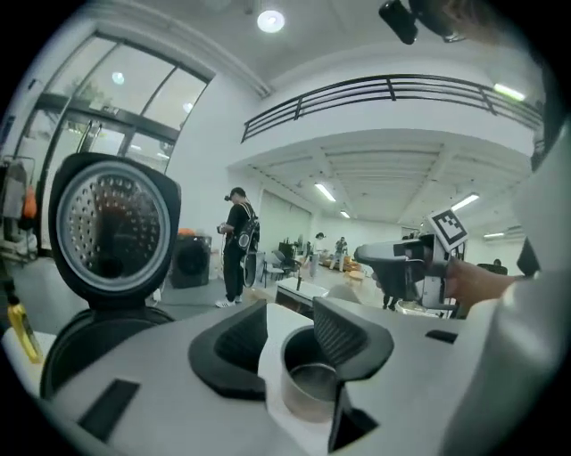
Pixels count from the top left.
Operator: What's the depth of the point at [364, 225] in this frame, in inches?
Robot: Measured from the camera, the point at [364, 225] is 198.9 in away.
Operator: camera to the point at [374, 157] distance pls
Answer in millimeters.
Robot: From where the picture was taken, the point at [374, 157] is about 1859 mm away.
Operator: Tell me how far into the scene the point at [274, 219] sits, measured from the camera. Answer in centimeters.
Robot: The depth of the point at [274, 219] is 436.7 cm.
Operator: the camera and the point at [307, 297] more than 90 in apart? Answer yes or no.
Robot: no
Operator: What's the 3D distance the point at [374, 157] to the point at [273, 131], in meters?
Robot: The distance of the point at [374, 157] from the point at [273, 131] is about 1.787 m.
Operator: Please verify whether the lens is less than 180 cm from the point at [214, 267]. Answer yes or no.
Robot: no
